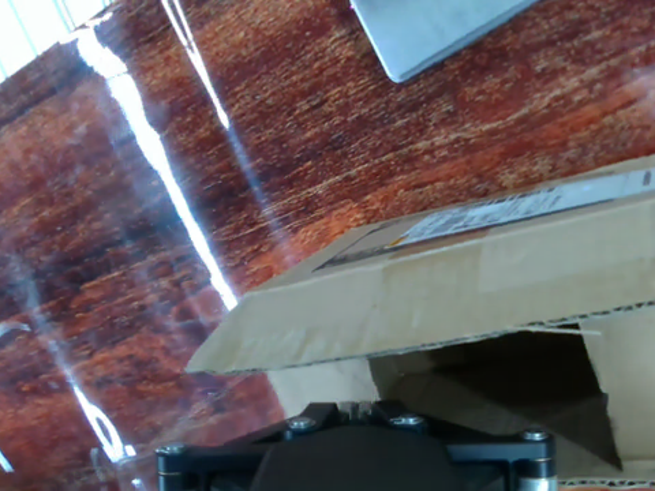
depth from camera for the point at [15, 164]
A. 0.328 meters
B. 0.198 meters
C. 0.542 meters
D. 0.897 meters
C
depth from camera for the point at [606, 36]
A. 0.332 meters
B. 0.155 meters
A
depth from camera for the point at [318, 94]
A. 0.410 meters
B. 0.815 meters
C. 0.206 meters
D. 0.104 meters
A
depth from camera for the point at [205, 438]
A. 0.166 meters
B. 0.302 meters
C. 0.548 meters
C
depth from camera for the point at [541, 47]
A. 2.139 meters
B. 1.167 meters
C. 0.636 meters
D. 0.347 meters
D
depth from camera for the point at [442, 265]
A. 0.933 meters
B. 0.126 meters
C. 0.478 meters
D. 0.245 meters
D
